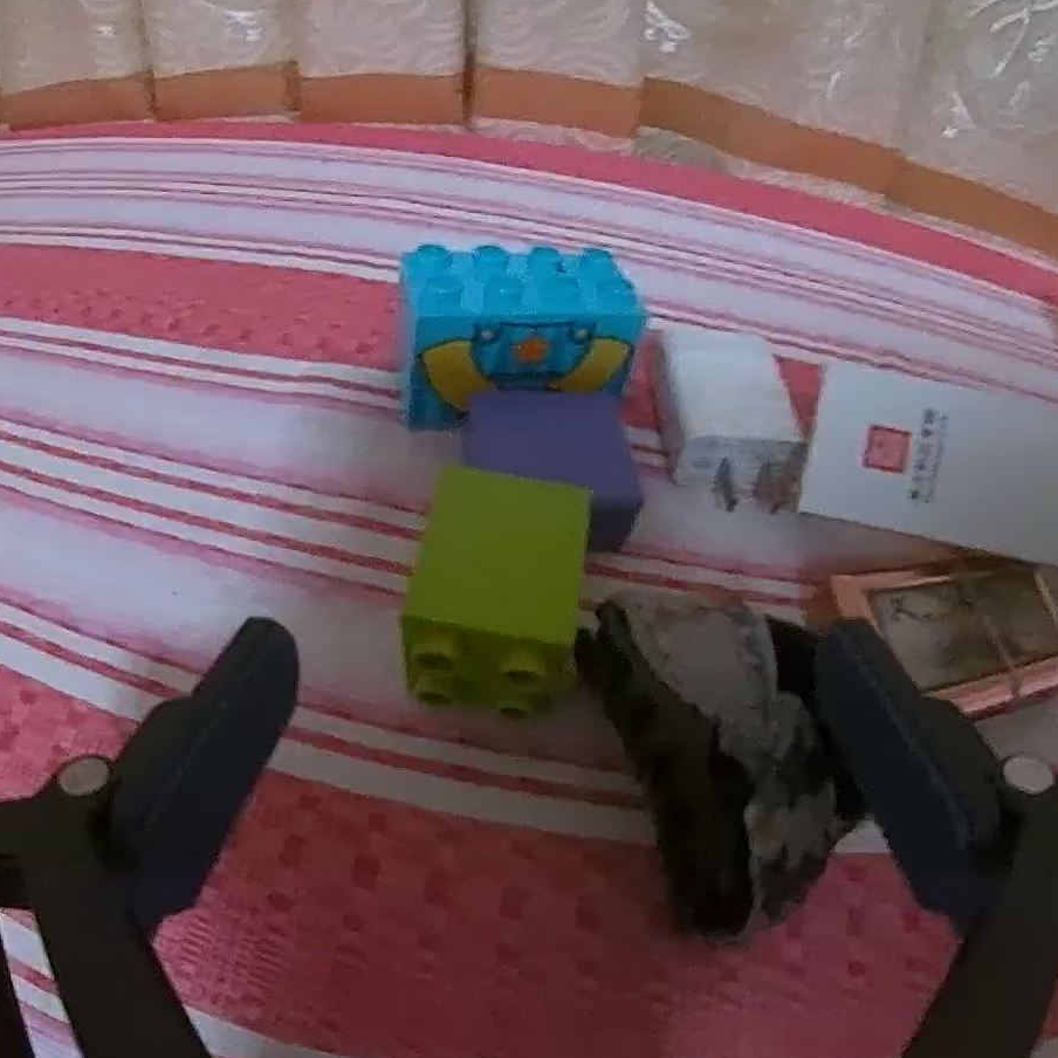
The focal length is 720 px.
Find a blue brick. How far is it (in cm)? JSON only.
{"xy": [487, 316], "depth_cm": 17.6}
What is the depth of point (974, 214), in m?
0.38
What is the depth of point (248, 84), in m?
0.34
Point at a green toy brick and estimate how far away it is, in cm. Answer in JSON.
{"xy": [493, 596], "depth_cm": 12.6}
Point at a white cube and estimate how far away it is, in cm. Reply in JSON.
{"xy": [727, 417], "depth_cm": 19.0}
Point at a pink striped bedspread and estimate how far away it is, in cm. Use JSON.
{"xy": [63, 411], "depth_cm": 18.2}
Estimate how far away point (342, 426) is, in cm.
19.6
